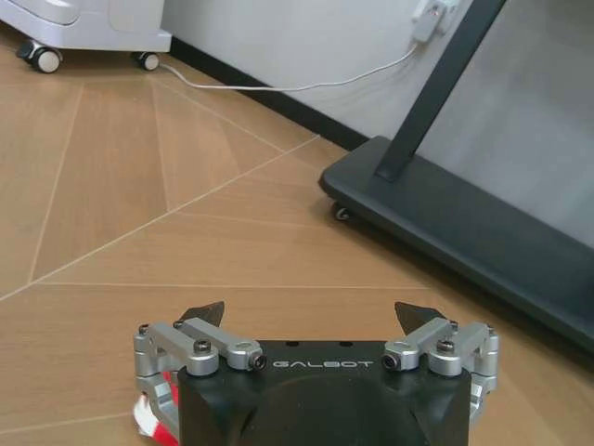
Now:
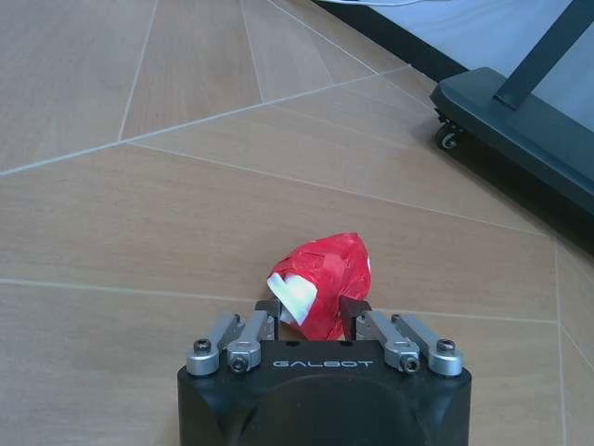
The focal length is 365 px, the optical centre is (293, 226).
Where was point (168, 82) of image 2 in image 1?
[79, 210]
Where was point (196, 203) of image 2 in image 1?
[100, 330]
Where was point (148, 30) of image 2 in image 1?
[61, 157]
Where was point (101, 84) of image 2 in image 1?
[14, 227]
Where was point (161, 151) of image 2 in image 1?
[70, 285]
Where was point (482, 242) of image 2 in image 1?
[367, 308]
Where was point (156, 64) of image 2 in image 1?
[68, 193]
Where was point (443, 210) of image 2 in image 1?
[333, 285]
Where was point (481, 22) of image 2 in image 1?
[369, 99]
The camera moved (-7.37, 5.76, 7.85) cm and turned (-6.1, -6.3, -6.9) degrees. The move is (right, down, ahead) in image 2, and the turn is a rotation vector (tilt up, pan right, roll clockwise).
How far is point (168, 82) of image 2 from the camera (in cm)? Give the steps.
Same point in image 1: (79, 210)
Lens distortion: small
Corrected for the turn = (79, 210) rotated by (6.1, 6.3, 6.9) degrees = (133, 150)
Parallax in y = 150 − 82 = 68 px
Pixels from centre = 150 − 226 = -76 px
Depth = (focal length × move down − pixels from centre × move ahead) ÷ parallax = (365 × 5.76 − (-76) × 7.85) ÷ 68 = (2102.4 − (-596.6)) ÷ 68 = 2699 ÷ 68 = 39.7 cm
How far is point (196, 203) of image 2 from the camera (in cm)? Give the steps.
Same point in image 1: (100, 330)
Lens distortion: small
Corrected for the turn = (100, 330) rotated by (6.1, 6.3, 6.9) degrees = (144, 265)
Parallax in y = 265 − 203 = 62 px
Pixels from centre = 265 − 226 = 39 px
Depth = (focal length × move down − pixels from centre × move ahead) ÷ parallax = (365 × 5.76 − 39 × 7.85) ÷ 62 = (2102.4 − 306.15) ÷ 62 = 1796.25 ÷ 62 = 29.0 cm
